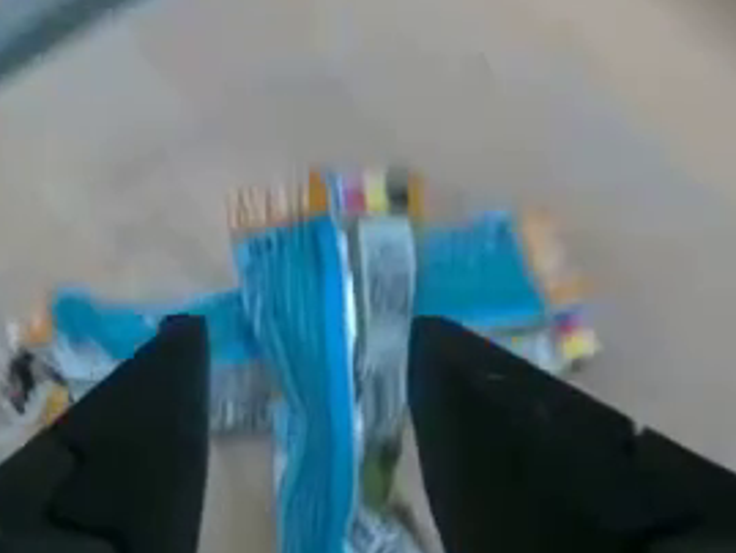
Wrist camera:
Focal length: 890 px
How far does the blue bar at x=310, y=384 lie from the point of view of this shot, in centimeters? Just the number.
18.4
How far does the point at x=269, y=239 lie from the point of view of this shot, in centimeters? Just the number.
18.9
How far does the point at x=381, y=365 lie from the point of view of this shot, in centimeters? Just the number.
19.1
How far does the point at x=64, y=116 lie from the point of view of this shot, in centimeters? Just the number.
23.5
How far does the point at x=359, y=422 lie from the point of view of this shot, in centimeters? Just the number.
18.7
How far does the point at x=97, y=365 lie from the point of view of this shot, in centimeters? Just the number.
19.1
